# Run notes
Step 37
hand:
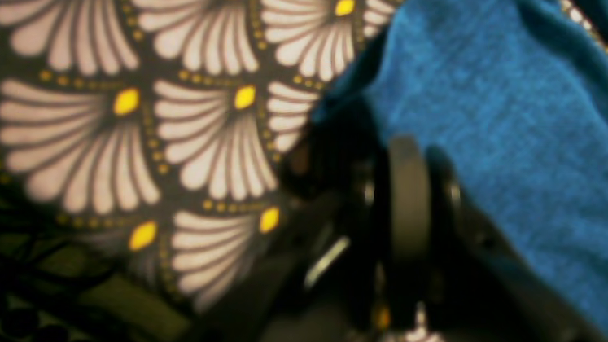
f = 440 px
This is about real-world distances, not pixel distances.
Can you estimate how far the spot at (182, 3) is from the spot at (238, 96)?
The estimated distance from the spot at (182, 3) to the spot at (238, 96) is 25 mm.
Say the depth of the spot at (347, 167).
From the viewpoint of this photo, the spot at (347, 167) is 112 mm away.
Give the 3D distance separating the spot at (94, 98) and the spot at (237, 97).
Measured in 3D, the distance from the spot at (94, 98) to the spot at (237, 97) is 30 mm.
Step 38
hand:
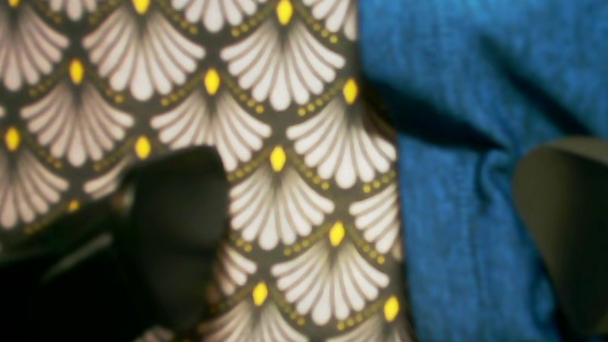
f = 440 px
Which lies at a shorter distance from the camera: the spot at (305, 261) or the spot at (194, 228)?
The nearer to the camera, of the spot at (305, 261) and the spot at (194, 228), is the spot at (194, 228).
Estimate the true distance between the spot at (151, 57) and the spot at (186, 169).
The 3D distance between the spot at (151, 57) and the spot at (186, 169) comes to 58 mm.
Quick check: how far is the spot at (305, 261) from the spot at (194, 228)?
The distance separating the spot at (305, 261) and the spot at (194, 228) is roughly 43 mm.
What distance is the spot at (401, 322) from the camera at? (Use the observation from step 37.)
Along the camera's viewing axis, the spot at (401, 322) is 99 mm out.
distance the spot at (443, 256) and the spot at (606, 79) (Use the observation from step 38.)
The spot at (606, 79) lies at a distance from the spot at (443, 256) of about 55 mm.
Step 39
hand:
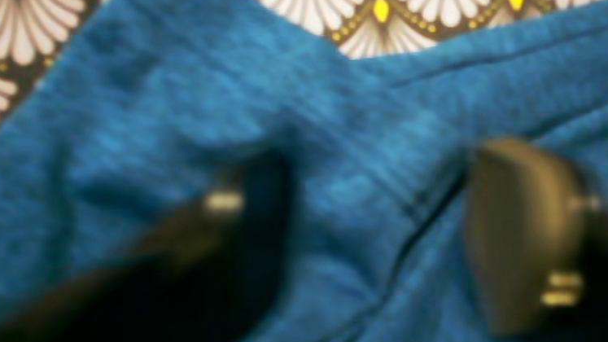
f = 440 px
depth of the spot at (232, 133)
In this image, the depth of the spot at (232, 133) is roughly 107 mm.
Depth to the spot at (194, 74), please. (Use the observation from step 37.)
The depth of the spot at (194, 74) is 113 mm.
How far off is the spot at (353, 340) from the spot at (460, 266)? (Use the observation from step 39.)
A straight line from the spot at (460, 266) to the spot at (353, 340) would be 30 mm long.
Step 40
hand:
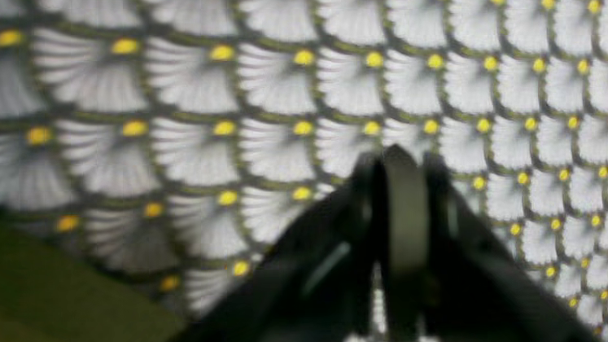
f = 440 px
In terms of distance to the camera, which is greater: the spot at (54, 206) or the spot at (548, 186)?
As for the spot at (54, 206) and the spot at (548, 186), the farther away is the spot at (548, 186).
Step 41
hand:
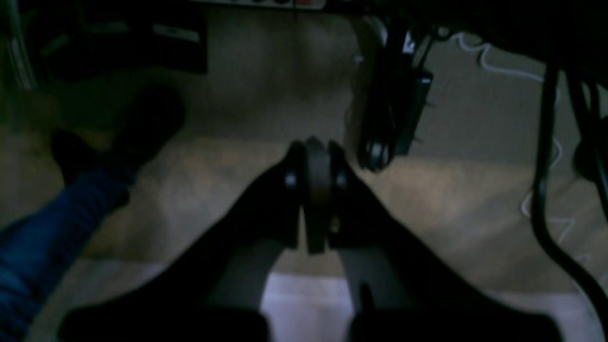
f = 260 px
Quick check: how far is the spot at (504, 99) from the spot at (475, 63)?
The spot at (504, 99) and the spot at (475, 63) sit about 80 mm from each other.
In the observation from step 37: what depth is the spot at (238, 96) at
In camera coordinates, the spot at (238, 96) has a depth of 115 mm.
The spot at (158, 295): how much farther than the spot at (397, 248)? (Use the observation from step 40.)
Relative to the camera, the spot at (158, 295) is deeper than the spot at (397, 248) by 90 mm.
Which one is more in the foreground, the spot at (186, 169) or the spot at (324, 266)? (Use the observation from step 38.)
Measured from the camera, the closer of the spot at (186, 169) and the spot at (324, 266) is the spot at (186, 169).
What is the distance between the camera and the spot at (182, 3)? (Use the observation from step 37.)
The z-distance from the camera to the spot at (182, 3) is 115 mm.
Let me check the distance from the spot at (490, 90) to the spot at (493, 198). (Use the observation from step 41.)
A straight line from the spot at (490, 90) to the spot at (493, 198) would be 218 mm long.
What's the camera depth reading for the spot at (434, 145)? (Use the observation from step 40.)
The distance between the lens and the spot at (434, 145) is 192 mm.
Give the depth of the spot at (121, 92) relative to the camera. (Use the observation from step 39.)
Measured from the camera, the spot at (121, 92) is 115 mm away.
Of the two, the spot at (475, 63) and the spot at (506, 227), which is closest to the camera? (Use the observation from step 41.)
In the depth comparison of the spot at (475, 63) and the spot at (506, 227), the closer one is the spot at (475, 63).
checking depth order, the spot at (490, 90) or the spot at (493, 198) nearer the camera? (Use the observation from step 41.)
Of the spot at (493, 198) and the spot at (490, 90), the one nearer the lens is the spot at (490, 90).
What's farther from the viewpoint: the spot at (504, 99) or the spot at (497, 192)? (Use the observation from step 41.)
As for the spot at (504, 99) and the spot at (497, 192), the farther away is the spot at (497, 192).
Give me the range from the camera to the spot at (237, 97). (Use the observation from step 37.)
The camera is separated from the spot at (237, 97) by 115 mm.
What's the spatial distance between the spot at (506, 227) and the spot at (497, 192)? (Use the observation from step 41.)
The distance from the spot at (506, 227) to the spot at (497, 192) is 102 mm.
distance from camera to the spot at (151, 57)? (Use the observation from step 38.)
The spot at (151, 57) lies at roughly 135 mm from the camera.
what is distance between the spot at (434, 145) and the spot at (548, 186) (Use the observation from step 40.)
The segment joining the spot at (434, 145) and the spot at (548, 186) has a length of 75 mm.
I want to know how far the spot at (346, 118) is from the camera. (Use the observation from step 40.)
The range from the camera to the spot at (346, 118) is 180 mm.
